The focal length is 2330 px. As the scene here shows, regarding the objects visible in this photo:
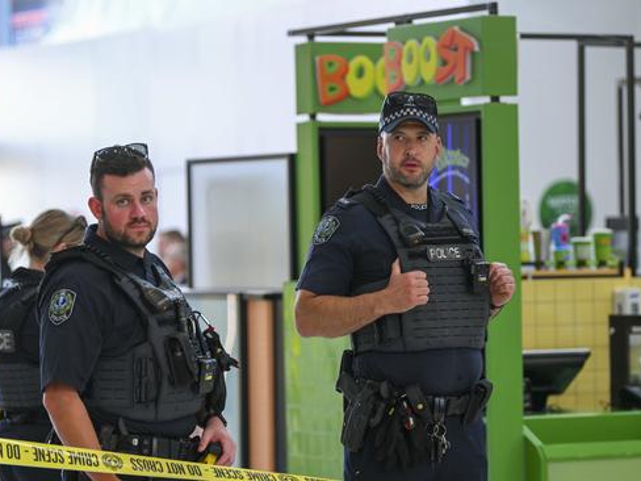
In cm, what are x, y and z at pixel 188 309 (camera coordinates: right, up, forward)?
(-30, -16, 537)

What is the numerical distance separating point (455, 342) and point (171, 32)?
1690 centimetres

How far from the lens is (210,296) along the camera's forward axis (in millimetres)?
11066

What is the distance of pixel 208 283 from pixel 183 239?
5.72 metres

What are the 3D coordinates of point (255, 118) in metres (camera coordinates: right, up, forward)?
(-0.58, 1.09, 20.89)

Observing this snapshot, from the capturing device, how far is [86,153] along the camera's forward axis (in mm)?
24453

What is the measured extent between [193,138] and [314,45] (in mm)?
12167

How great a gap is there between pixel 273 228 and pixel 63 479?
620 cm

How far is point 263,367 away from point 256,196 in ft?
3.59

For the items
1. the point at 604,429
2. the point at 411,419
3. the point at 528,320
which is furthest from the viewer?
the point at 528,320

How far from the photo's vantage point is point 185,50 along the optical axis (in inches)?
875

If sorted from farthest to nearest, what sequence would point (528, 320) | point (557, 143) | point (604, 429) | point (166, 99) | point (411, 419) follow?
point (166, 99) > point (557, 143) > point (528, 320) > point (604, 429) > point (411, 419)

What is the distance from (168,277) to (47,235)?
5.65 feet

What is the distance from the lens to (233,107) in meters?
21.3

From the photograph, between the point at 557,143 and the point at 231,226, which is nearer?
the point at 231,226

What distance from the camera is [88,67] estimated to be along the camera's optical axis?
963 inches

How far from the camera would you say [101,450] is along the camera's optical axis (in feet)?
16.4

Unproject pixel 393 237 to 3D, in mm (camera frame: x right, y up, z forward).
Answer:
(183, 8, 5834)

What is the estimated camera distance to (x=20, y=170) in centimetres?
2616

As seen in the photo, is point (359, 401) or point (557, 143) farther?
point (557, 143)

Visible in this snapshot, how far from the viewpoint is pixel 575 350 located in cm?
965

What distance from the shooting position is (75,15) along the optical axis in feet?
86.3

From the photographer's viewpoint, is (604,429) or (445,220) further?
(604,429)
